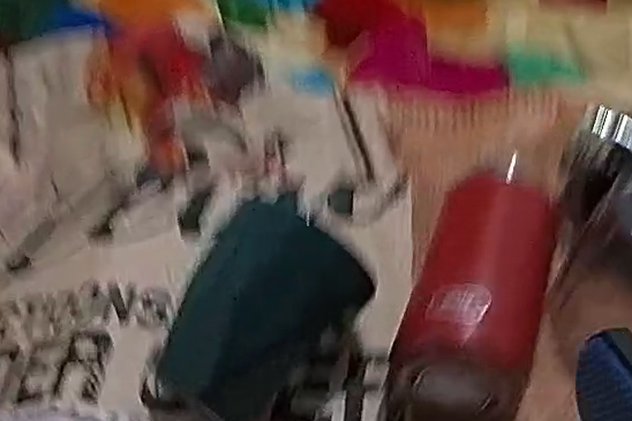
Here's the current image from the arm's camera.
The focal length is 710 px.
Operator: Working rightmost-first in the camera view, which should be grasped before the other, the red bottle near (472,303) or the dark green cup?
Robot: The red bottle
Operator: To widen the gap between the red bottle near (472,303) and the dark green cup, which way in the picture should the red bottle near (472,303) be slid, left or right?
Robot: Right
